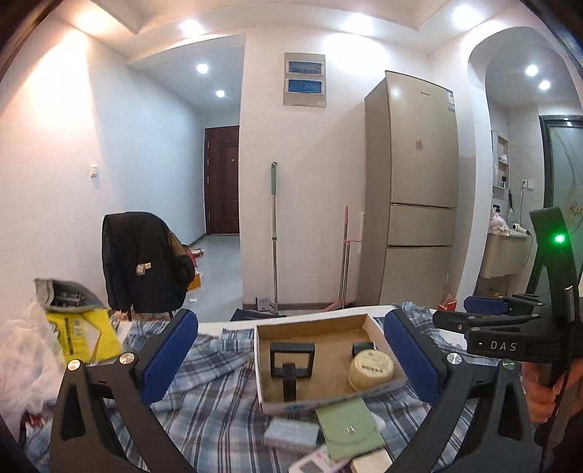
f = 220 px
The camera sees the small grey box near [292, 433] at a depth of 208 mm.
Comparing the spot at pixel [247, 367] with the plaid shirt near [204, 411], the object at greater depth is the spot at pixel [247, 367].
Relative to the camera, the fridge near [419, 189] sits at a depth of 1119 mm.
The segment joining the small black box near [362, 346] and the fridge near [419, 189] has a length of 1096 mm.
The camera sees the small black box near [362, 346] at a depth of 367 mm.
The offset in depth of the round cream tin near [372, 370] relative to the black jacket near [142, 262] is -880 mm.
